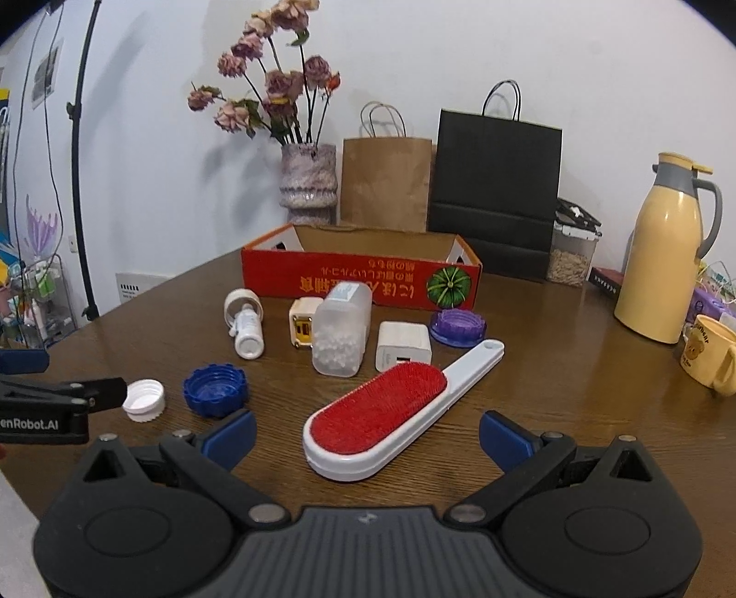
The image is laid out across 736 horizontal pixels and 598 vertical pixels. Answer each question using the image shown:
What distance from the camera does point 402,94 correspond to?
64.6cm

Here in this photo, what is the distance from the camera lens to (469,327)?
1.189 ft

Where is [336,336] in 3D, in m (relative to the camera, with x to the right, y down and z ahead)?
(-0.029, 0.003, 0.293)

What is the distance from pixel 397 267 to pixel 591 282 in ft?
1.690

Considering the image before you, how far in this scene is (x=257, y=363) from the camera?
320 mm

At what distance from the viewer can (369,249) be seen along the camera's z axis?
65.3 centimetres

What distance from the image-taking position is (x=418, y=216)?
69.2cm

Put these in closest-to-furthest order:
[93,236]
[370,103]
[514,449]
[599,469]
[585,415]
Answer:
[599,469]
[514,449]
[585,415]
[370,103]
[93,236]

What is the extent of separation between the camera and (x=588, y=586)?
3.2cm

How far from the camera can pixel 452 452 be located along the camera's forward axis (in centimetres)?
22.9

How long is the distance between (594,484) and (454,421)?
207mm

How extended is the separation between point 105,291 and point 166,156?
0.717 m

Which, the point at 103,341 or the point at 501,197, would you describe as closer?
the point at 103,341

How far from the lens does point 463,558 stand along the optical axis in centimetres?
4.4

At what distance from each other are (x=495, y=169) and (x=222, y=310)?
55.1 cm

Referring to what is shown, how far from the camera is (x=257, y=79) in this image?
27.03 inches

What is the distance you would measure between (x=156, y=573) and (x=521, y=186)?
2.339 feet

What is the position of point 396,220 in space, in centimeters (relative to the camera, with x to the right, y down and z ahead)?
(5.7, -24.0, 70.4)

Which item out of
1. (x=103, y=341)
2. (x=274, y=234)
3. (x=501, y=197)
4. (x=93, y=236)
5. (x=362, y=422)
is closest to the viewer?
(x=362, y=422)

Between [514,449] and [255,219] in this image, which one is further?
[255,219]

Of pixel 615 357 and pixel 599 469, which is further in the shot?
pixel 615 357

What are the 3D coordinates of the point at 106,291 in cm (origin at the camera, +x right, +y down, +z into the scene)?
(-115.9, -17.9, 116.7)

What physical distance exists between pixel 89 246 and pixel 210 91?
101.7 cm
